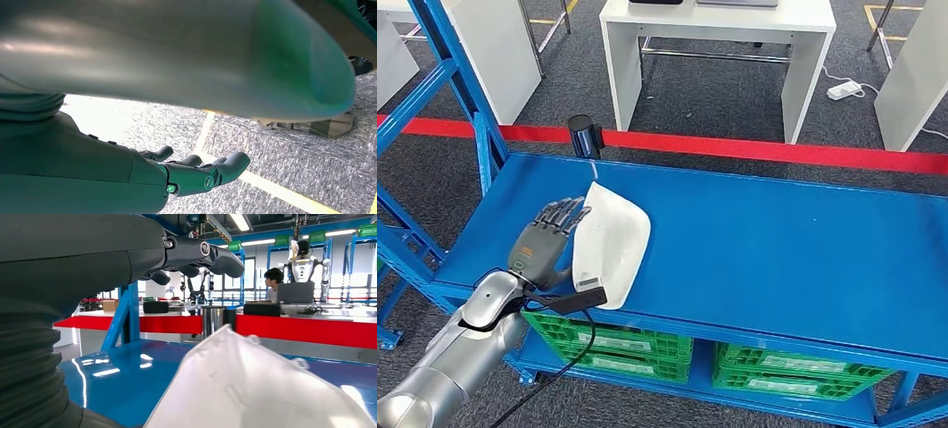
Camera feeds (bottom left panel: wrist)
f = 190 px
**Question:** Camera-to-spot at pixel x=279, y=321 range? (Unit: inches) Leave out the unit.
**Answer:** 16.8

